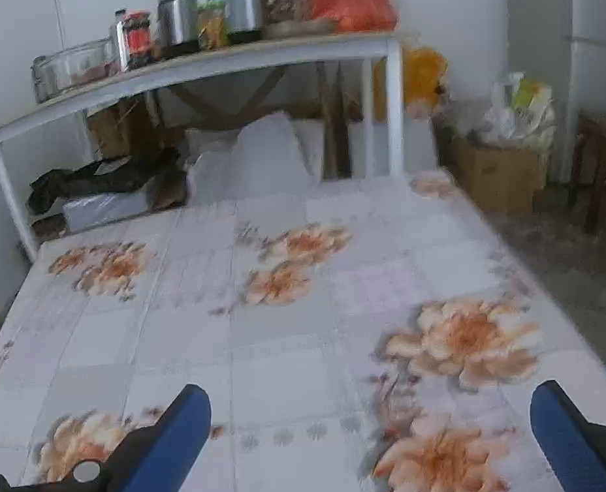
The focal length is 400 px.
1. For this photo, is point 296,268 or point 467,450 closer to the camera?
Point 467,450.
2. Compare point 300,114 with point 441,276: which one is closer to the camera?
Point 441,276.
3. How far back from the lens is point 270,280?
43.7 centimeters.
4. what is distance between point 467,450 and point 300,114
152.0 centimeters.
